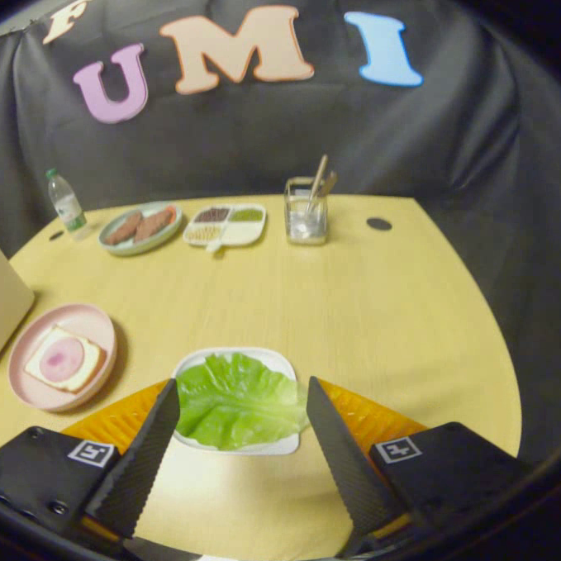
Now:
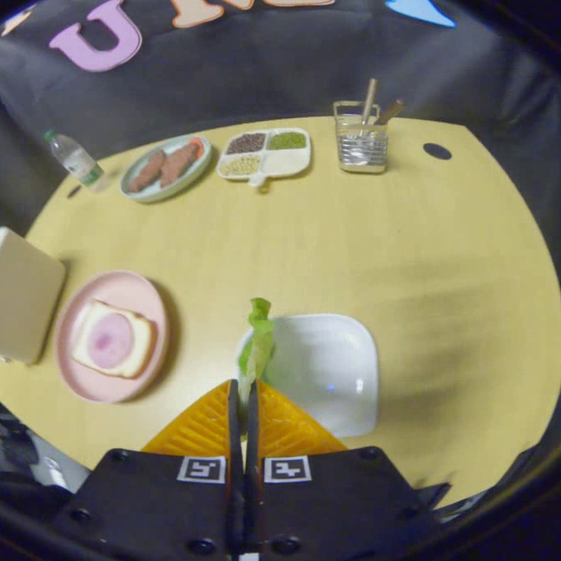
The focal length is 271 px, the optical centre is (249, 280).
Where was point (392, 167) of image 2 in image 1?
[332, 239]
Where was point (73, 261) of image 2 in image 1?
[42, 293]
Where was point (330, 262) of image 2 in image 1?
[263, 315]
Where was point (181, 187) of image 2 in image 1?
[150, 246]
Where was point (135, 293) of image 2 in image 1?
[93, 324]
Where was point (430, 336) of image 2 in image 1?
[354, 377]
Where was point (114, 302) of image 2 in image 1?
[72, 329]
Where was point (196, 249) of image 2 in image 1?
[152, 297]
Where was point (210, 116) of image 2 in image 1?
[187, 187]
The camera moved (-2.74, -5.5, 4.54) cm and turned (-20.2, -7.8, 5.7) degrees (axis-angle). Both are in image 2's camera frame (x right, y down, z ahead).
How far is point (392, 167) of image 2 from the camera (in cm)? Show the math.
In image 1: (332, 239)
Lens distortion: too large to triangulate
Estimated depth ≈ 36.6 cm
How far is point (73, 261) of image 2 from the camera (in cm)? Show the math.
In image 1: (42, 293)
Lens distortion: too large to triangulate
Estimated depth ≈ 45.9 cm
